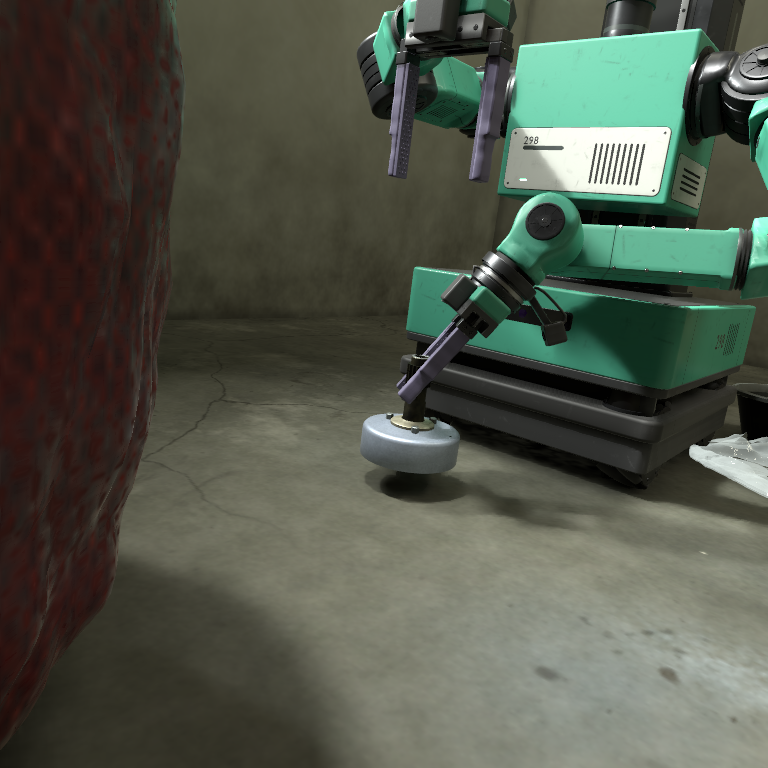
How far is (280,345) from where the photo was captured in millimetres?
1550

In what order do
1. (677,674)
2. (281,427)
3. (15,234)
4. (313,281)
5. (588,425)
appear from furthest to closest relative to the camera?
1. (313,281)
2. (281,427)
3. (588,425)
4. (677,674)
5. (15,234)

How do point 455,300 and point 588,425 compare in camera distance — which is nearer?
point 455,300

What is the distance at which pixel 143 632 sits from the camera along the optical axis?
0.44m

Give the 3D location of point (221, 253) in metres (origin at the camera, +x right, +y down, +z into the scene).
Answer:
(-0.446, -0.358, 1.792)

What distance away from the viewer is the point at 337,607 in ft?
1.63

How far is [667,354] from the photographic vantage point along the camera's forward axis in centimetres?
75.9

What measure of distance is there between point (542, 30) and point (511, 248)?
2.38 m

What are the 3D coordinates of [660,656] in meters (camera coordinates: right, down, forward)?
(0.206, 0.203, 0.486)

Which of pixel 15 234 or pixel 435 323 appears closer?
pixel 15 234

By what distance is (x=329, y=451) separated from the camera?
847 mm

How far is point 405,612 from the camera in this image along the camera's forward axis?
0.50 m

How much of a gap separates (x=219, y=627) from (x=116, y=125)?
0.34 meters

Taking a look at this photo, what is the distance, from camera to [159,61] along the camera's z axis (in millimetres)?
249

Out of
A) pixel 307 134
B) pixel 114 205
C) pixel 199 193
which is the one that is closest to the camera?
pixel 114 205

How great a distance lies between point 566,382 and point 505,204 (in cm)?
209.2

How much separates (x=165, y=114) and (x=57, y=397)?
0.408ft

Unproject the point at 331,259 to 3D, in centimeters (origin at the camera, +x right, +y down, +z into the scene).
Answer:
(-17.1, -40.5, 212.4)

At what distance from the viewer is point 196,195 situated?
5.550ft

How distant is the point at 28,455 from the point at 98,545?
103mm

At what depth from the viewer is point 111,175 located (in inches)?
8.72

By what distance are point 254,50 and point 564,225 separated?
1.38 meters

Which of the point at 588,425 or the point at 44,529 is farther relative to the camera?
the point at 588,425
